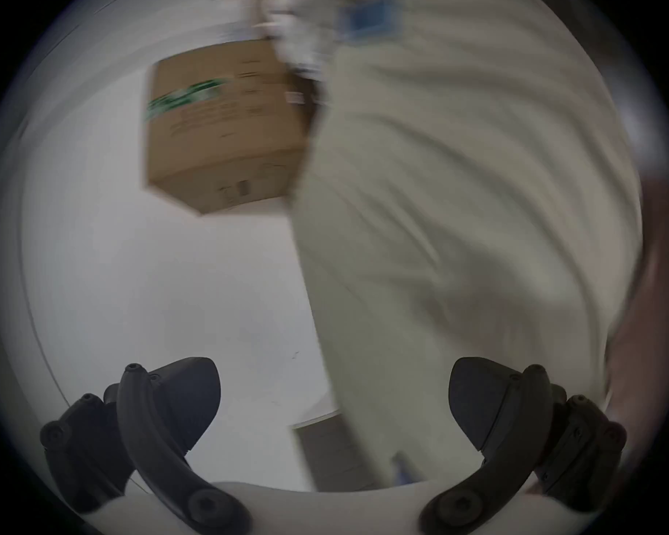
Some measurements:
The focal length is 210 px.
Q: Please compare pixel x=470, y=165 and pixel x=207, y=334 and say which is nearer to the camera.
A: pixel x=470, y=165
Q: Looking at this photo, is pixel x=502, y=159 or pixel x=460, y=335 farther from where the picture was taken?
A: pixel x=460, y=335
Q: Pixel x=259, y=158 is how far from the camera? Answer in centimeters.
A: around 48.6 centimetres
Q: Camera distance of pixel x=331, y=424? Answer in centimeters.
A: around 118.5 centimetres
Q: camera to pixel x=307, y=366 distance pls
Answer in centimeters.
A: around 121.4 centimetres
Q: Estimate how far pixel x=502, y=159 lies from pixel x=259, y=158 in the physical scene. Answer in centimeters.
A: around 54.3 centimetres
